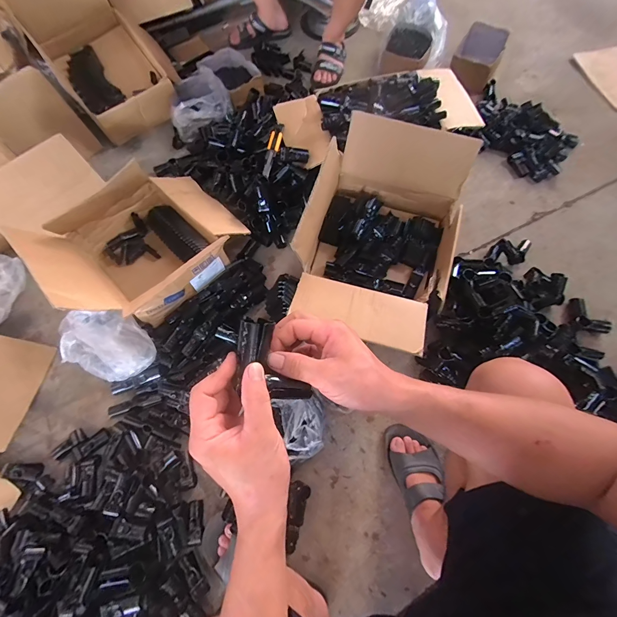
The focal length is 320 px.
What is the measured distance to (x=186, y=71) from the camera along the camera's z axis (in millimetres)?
1257

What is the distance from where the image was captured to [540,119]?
1044mm

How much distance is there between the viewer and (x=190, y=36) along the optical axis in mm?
1387

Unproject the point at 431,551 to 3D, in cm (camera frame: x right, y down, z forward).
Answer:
(23.0, 45.5, 60.8)

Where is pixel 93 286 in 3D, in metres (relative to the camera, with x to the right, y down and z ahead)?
(-0.492, -0.050, 0.742)

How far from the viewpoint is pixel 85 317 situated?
2.690 ft

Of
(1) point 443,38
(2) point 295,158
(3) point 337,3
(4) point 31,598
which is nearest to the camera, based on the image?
(4) point 31,598

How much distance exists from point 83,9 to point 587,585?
1.867 metres

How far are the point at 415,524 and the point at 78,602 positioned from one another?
652 mm

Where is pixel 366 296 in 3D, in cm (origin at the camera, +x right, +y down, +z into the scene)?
(13.2, -2.8, 73.9)

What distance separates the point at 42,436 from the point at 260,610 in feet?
2.633

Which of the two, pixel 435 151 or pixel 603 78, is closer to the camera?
pixel 435 151

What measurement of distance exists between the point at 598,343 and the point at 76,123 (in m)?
1.707

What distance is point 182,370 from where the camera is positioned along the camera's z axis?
803 millimetres

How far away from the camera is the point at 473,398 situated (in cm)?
33.2

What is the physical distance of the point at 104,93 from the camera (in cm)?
106.7

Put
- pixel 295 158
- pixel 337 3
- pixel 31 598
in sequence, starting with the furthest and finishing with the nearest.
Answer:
pixel 337 3
pixel 295 158
pixel 31 598

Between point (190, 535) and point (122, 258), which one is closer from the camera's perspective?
point (190, 535)

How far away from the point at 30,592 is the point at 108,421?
316mm

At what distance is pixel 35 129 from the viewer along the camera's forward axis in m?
1.028

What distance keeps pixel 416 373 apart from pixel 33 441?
94.0cm

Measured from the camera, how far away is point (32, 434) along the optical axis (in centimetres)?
78.5
